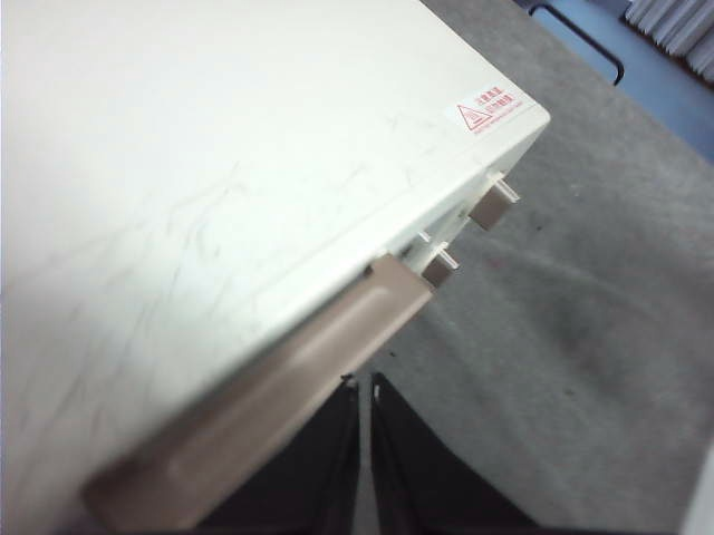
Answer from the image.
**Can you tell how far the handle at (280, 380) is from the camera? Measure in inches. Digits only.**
6.7

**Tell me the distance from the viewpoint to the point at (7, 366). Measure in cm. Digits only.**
13.4

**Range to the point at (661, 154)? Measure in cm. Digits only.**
72.3

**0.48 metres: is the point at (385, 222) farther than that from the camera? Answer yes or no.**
No

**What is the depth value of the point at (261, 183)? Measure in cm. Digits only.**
19.5

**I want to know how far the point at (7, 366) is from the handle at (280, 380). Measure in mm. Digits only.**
76

